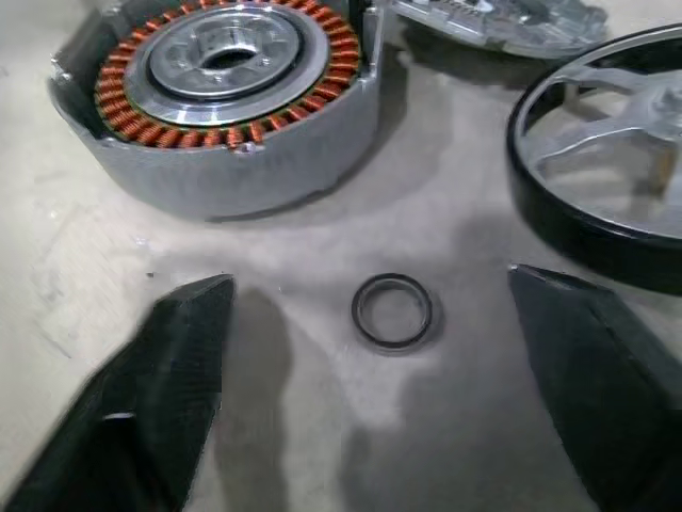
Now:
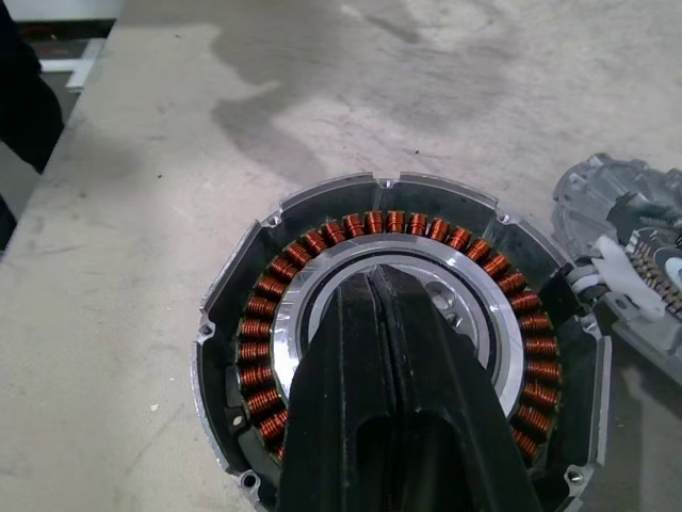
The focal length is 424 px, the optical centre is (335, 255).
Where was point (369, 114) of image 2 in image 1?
out of view
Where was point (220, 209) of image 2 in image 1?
hidden
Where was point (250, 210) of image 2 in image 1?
hidden
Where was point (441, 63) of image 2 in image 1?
out of view
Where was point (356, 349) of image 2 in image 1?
on the gripper
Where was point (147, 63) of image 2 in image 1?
out of view
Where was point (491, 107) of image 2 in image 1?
out of view
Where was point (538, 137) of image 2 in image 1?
out of view
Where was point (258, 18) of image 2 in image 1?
out of view
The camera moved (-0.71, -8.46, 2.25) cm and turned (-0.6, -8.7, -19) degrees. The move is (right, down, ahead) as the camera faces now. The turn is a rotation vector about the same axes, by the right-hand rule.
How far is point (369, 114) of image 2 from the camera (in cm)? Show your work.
Same point in image 1: out of view, so can't triangulate
Estimated depth ≈ 19.1 cm
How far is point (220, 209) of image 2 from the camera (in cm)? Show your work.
Same point in image 1: hidden, so can't triangulate
Estimated depth ≈ 16.3 cm
